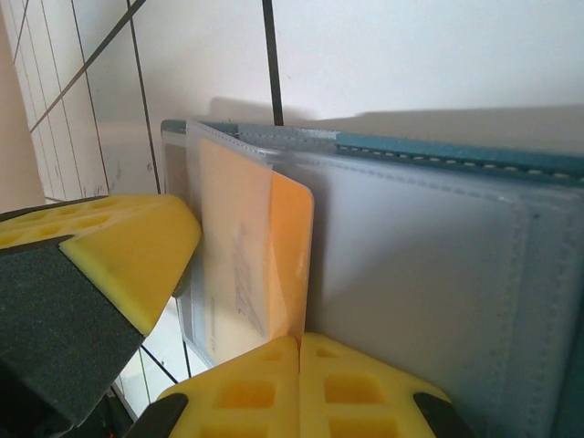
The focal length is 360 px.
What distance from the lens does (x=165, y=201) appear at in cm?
11.7

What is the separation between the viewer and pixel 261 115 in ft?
0.338

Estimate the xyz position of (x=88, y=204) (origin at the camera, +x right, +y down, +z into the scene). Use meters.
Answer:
(-0.073, -0.006, 0.128)

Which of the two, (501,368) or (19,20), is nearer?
(501,368)

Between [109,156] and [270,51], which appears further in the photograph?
[109,156]

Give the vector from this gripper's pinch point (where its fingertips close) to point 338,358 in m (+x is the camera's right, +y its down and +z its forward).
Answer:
(0.008, -0.006, -0.016)

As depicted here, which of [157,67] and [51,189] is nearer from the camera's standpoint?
[157,67]

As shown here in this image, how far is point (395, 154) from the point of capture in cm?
6.8

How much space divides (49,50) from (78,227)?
30.0 cm

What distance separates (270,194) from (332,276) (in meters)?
0.023

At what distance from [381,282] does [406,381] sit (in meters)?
0.019

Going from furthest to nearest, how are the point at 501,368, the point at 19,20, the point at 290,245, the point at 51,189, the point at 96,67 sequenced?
the point at 51,189 > the point at 19,20 > the point at 96,67 > the point at 290,245 > the point at 501,368

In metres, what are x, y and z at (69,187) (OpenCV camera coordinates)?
(-0.231, -0.037, 0.373)

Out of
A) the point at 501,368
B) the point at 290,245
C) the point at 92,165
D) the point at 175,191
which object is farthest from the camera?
the point at 92,165

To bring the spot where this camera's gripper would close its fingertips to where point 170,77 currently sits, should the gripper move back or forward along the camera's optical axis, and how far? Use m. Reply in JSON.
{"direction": "forward", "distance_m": 0.051}

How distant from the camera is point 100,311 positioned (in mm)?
97

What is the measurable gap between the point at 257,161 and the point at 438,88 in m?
0.042

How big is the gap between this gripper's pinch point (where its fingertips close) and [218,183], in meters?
0.053

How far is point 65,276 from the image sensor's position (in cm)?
9.1

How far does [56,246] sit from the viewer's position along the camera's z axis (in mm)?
88

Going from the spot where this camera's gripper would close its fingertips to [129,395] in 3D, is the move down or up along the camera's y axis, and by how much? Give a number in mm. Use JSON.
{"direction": "down", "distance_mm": 133}

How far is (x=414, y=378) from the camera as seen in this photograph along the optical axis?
68 mm

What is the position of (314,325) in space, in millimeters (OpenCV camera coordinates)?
(6, 25, 88)

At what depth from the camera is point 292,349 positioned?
82mm

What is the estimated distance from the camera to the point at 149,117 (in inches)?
6.63

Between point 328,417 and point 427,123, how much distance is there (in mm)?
54

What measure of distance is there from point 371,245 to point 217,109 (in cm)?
7.8
